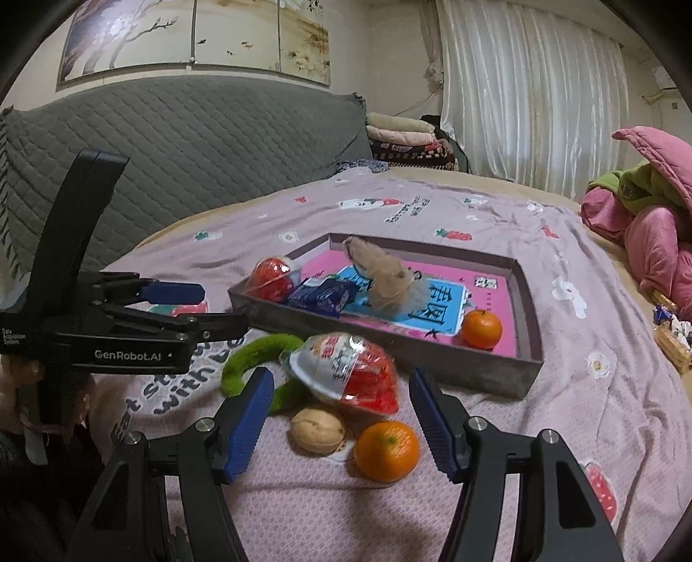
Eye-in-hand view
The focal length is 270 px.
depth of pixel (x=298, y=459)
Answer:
Approximately 14.8 centimetres.
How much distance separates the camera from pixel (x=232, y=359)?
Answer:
Approximately 20.8 centimetres.
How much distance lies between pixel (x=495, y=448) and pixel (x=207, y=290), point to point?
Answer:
Approximately 37.6 centimetres.
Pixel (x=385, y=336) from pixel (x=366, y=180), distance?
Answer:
Approximately 92.5 centimetres.
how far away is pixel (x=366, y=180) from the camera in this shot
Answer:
Approximately 96.5 centimetres.
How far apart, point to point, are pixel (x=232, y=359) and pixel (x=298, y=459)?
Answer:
Approximately 10.3 centimetres.
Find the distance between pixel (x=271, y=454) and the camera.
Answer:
Approximately 14.9 centimetres.
